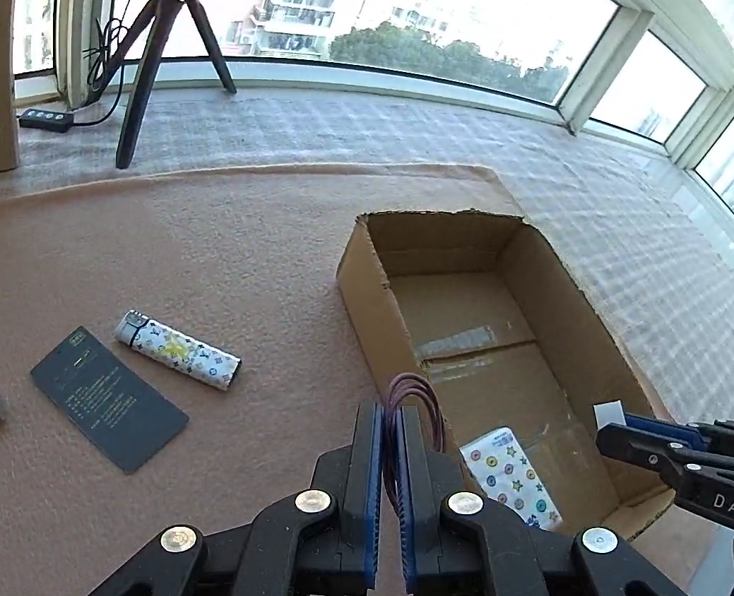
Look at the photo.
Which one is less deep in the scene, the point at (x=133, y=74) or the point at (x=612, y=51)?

the point at (x=133, y=74)

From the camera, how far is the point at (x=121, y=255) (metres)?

around 0.282 metres

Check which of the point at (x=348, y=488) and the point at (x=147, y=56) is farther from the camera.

the point at (x=147, y=56)

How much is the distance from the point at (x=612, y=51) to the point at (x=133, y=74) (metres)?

around 0.847 metres

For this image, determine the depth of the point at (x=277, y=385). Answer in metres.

around 0.263 metres

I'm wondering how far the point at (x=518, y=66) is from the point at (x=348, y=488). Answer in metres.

around 0.818 metres

